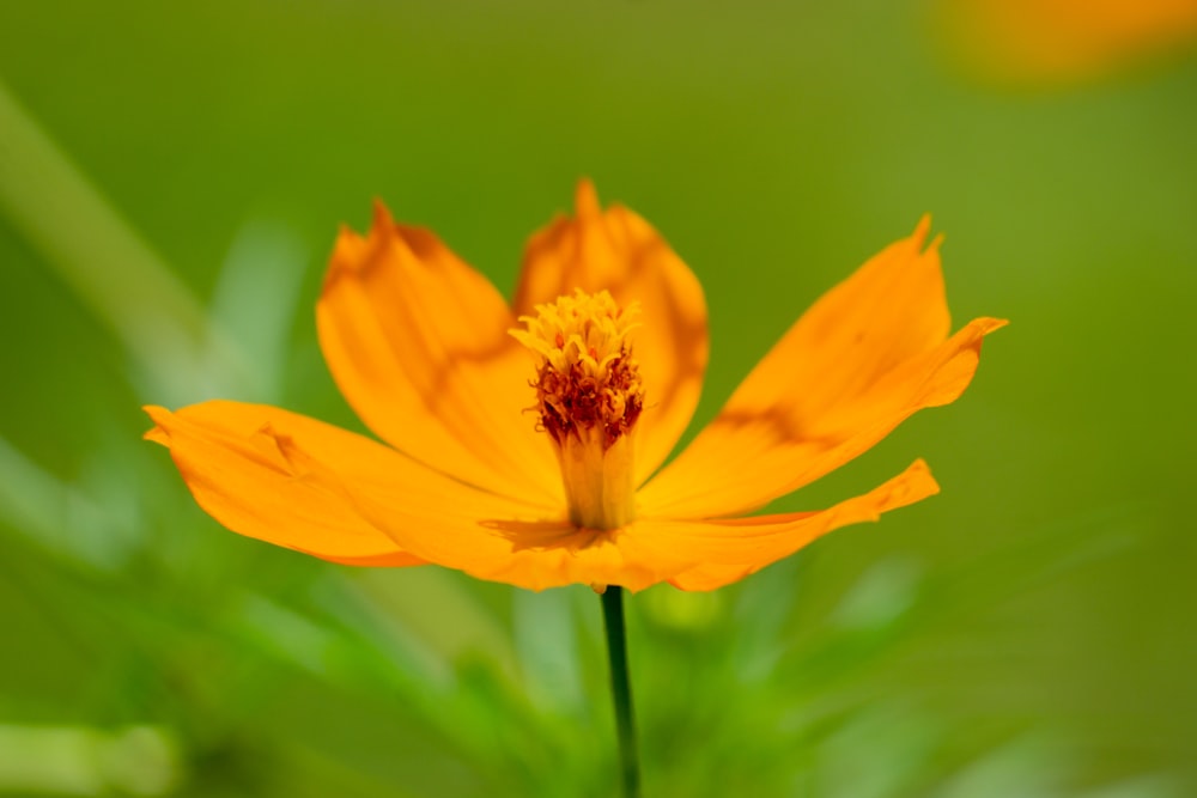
How long is the orange flower at <577, 421>, measured along its longest visible side, in centimetres?
Roughly 6 centimeters at its longest.
How long is the flower petal at <304, 480>, measured along its longest visible side, in centimetres?
Roughly 2 centimeters at its longest.
closest to cam between the flower petal at <304, 480> and the orange flower at <577, 421>?
The flower petal is closer to the camera.
